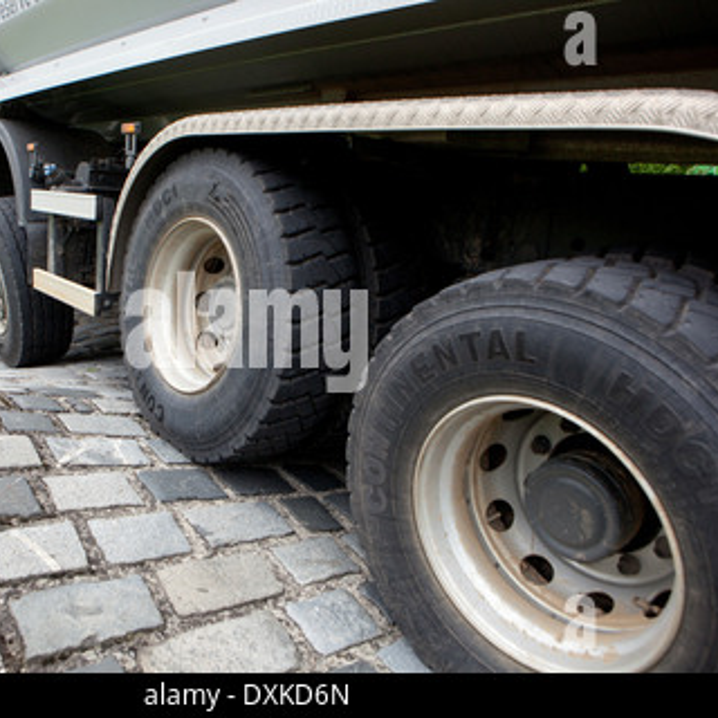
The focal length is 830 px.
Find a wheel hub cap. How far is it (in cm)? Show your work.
Location: (584, 505)
Edge pixels: (528, 476), (636, 535)
Apparent size = √((636 - 528)² + (535 - 476)²) = 123 px
Actual size ≈ 23.3 cm
Depth = focal length × actual size / apparent size = 830 × 23.3 / 123 = 157.2 cm
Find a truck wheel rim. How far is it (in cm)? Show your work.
Location: (532, 544)
Edge pixels: (443, 420), (656, 660)
Apparent size = √((656 - 443)² + (660 - 420)²) = 321 px
Actual size ≈ 64.2 cm
Depth = focal length × actual size / apparent size = 830 × 64.2 / 321 = 166.0 cm
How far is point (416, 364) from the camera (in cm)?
165.4
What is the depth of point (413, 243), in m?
2.25
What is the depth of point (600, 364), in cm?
140.7
